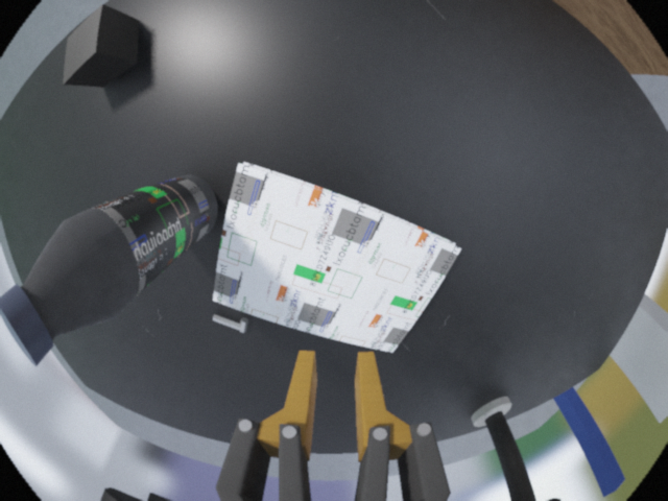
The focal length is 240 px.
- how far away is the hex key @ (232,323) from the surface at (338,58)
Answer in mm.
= 248
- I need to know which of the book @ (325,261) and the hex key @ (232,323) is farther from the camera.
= hex key
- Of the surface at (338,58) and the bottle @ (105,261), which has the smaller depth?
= bottle @ (105,261)
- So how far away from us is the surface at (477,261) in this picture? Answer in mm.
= 198
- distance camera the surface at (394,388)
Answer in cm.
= 27.6
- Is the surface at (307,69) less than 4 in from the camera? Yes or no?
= no
